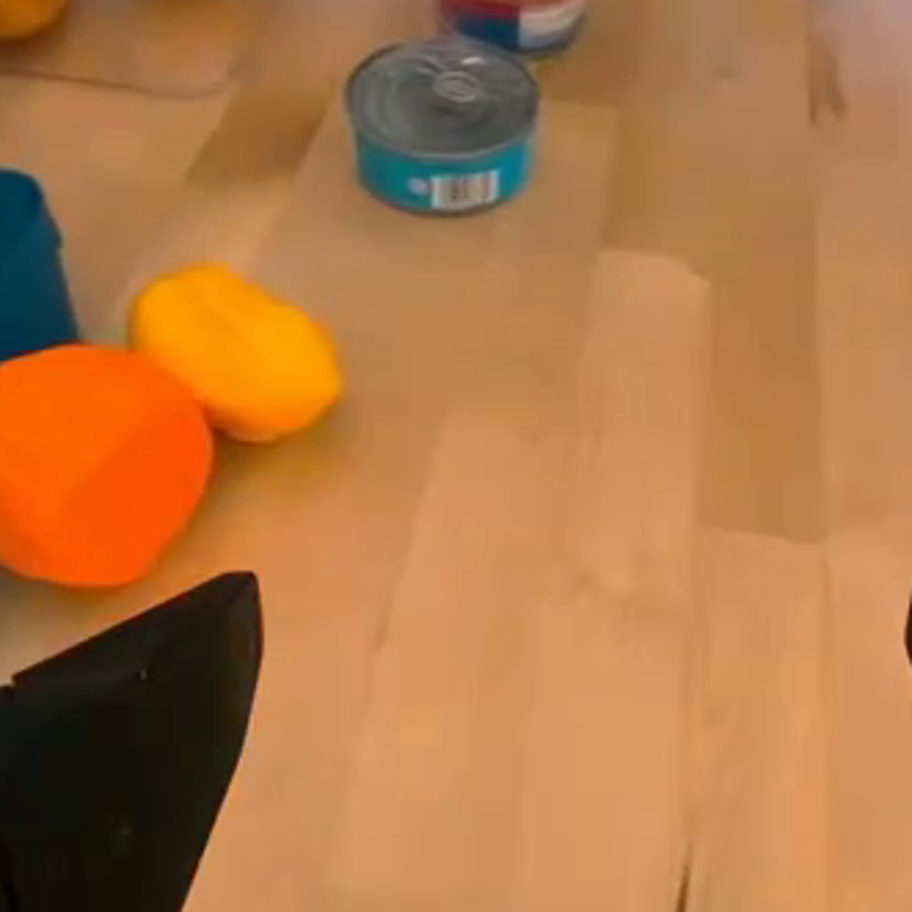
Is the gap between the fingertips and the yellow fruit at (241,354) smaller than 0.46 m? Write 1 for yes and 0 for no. 1
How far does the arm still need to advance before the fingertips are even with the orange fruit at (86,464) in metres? Around 0.148 m.
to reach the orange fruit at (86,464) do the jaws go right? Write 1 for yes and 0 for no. 0
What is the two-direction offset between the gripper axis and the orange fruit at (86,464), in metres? 0.130 m left; 0.036 m down.
